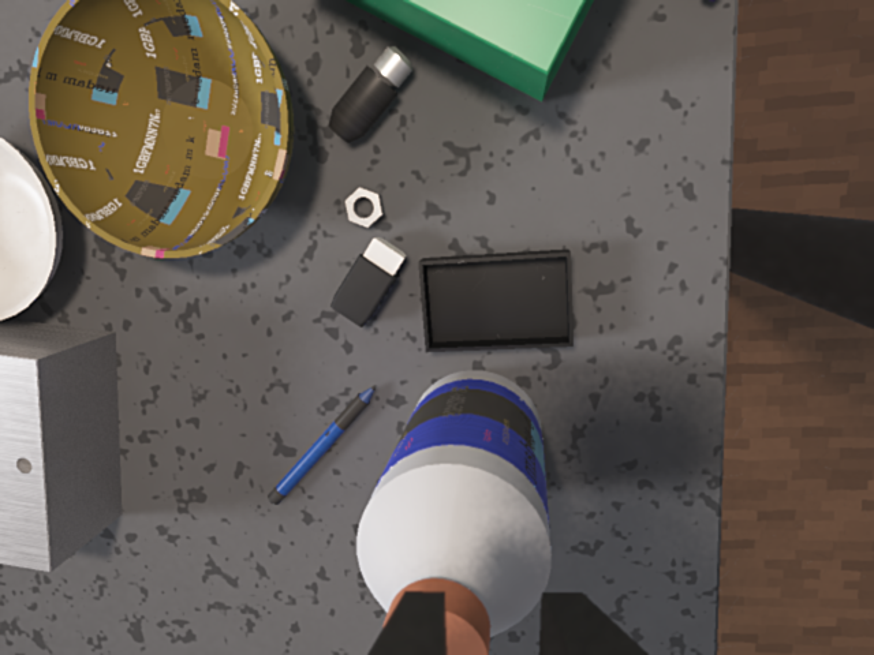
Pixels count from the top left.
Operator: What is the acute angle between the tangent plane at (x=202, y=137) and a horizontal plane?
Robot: Around 0°
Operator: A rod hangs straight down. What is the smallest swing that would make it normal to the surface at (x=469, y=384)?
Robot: Around 90°
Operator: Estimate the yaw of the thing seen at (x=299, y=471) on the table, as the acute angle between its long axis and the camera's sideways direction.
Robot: Around 49°
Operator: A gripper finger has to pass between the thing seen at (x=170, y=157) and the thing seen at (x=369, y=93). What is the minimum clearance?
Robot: Around 1.8 cm
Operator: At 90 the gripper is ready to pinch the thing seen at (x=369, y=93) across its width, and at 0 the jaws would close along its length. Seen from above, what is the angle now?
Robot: Around 48°
